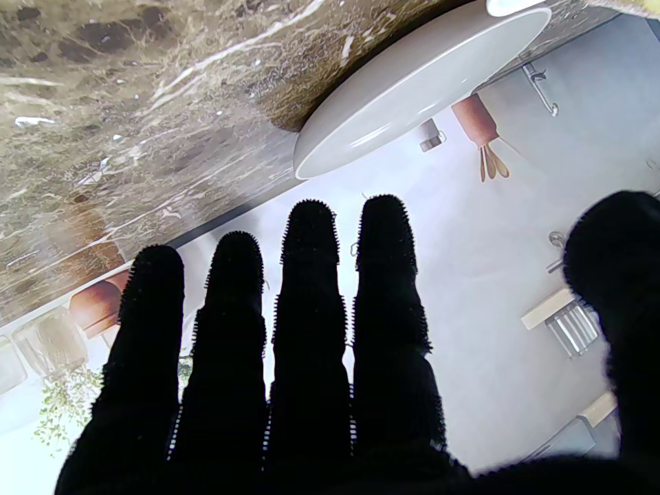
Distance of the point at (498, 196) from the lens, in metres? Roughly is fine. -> 0.78 m
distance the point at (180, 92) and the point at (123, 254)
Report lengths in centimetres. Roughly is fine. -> 34 cm
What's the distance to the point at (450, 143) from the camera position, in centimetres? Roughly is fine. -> 77 cm
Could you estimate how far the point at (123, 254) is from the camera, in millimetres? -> 462 mm
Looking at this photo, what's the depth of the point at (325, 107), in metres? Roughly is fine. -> 0.29 m
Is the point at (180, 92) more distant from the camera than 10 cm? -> Yes
